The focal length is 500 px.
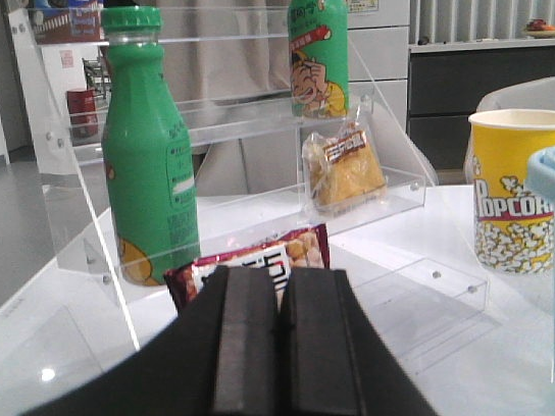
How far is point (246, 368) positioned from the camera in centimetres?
8.0

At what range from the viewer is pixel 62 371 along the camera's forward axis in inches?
18.34

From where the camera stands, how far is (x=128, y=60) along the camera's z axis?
348 millimetres

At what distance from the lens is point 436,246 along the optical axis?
68.3cm

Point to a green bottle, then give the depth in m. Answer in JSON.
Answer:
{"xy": [149, 152], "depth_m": 0.359}

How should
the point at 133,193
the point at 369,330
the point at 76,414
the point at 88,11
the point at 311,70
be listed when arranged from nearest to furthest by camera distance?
the point at 76,414
the point at 369,330
the point at 133,193
the point at 88,11
the point at 311,70

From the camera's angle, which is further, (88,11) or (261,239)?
(88,11)

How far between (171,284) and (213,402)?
293 mm

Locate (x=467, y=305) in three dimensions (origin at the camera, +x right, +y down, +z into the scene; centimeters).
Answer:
(20.0, 10.2, 53.2)

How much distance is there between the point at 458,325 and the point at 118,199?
0.343 m

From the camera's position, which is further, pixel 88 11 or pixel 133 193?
pixel 88 11

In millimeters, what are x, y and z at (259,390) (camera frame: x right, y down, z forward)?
(-3, 27, 76)

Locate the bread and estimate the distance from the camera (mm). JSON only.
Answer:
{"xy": [341, 166], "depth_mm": 493}

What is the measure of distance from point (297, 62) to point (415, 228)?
33.1 cm

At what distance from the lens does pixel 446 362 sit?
1.464 feet

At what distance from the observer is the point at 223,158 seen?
1005 mm

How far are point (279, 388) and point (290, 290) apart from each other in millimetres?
28

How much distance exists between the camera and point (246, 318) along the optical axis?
0.094 metres

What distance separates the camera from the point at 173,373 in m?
0.076
